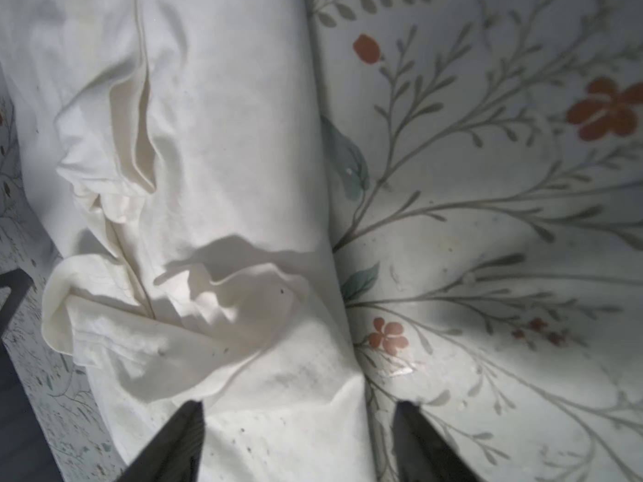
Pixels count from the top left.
Question: From the camera, how far is the point at (563, 309)? (in cm)
Answer: The point at (563, 309) sits about 9.5 centimetres away.

Question: From the camera, how far is the point at (447, 83)? (in cm)
Answer: The point at (447, 83) sits about 9.2 centimetres away.

Question: From the camera, how far is the point at (32, 440)? (in cm)
Answer: The point at (32, 440) sits about 55.8 centimetres away.

Question: From the camera, how far is the point at (96, 250)? (in cm)
Answer: The point at (96, 250) sits about 20.4 centimetres away.

